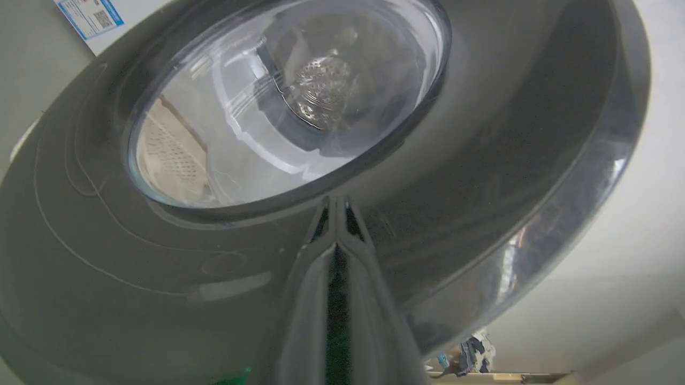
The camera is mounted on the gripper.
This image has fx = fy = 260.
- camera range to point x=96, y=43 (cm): 50
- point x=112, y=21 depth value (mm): 476
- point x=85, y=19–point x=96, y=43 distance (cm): 4
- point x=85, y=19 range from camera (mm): 476
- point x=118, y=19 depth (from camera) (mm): 474
